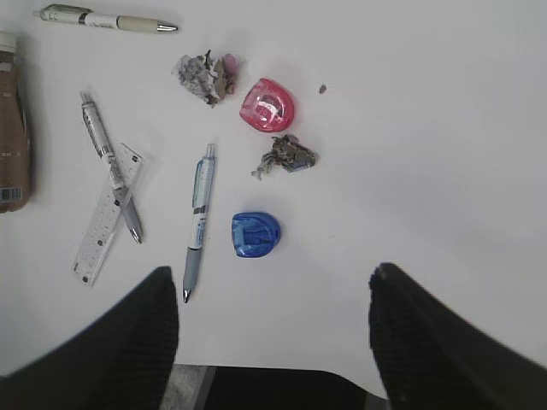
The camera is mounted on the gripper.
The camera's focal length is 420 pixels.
<question>Please work out how wide the blue pencil sharpener at 255,230 is. I need it in cm.</question>
<answer>4.1</answer>
<question>How wide is the pink pencil sharpener at 267,110 where the fingers would close on it? I need it in cm.</question>
<answer>4.1</answer>
